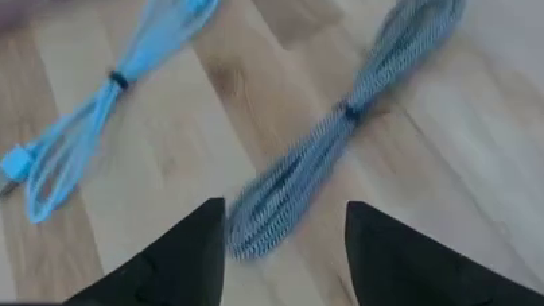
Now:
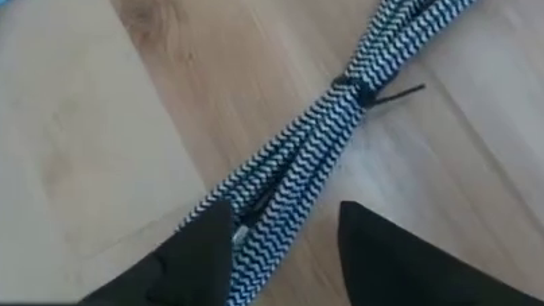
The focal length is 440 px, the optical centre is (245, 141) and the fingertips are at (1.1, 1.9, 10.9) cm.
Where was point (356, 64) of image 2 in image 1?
[346, 95]
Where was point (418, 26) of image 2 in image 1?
[384, 73]
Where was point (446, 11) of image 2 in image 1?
[399, 65]
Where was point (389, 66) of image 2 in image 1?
[366, 96]
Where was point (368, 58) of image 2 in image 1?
[354, 92]
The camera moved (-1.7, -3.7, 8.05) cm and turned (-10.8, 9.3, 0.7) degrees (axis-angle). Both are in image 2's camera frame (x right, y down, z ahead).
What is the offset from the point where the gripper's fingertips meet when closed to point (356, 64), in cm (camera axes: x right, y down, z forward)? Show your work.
In image 1: (346, 95)
Lens distortion: small
Corrected for the turn = (346, 95) rotated by (10.8, -9.3, -0.7) degrees = (274, 10)
Disparity in x = 274 - 356 = -82 px
Pixels from centre = 274 - 245 = 29 px
Depth = (focal length * move right - pixels from centre * move ahead) / disparity = (440 * (-1.7) - 29 * 8.05) / (-82) = (-748 - 233.45) / (-82) = -981.45 / (-82) = 12.0 cm
Right of the camera = (x - centre x) * depth / focal length = (356 - 245) * 12.0 / 440 = 3.0 cm
Down from the camera = (y - centre y) * depth / focal length = (64 - 141) * 12.0 / 440 = -2.1 cm
Offset = (right, down, depth) - fingertips = (3.0, -2.1, 12.0) - (1.1, 1.9, 10.9) = (1.9, -4.0, 1.1) cm
If I closed now, would that point be between the fingertips? no
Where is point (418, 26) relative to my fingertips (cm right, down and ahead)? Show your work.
In image 1: (384, 73)
Lens distortion: small
Corrected for the turn = (384, 73) rotated by (10.8, -9.3, -0.7) degrees = (312, -13)
Disparity in x = 312 - 418 = -106 px
Pixels from centre = 312 - 245 = 67 px
Depth = (focal length * move right - pixels from centre * move ahead) / disparity = (440 * (-1.7) - 67 * 8.05) / (-106) = (-748 - 539.35) / (-106) = -1287.35 / (-106) = 12.1 cm
Right of the camera = (x - centre x) * depth / focal length = (418 - 245) * 12.1 / 440 = 4.8 cm
Down from the camera = (y - centre y) * depth / focal length = (26 - 141) * 12.1 / 440 = -3.2 cm
Offset = (right, down, depth) - fingertips = (4.8, -3.2, 12.1) - (1.1, 1.9, 10.9) = (3.7, -5.1, 1.2) cm
If I closed now, would that point be between the fingertips? no
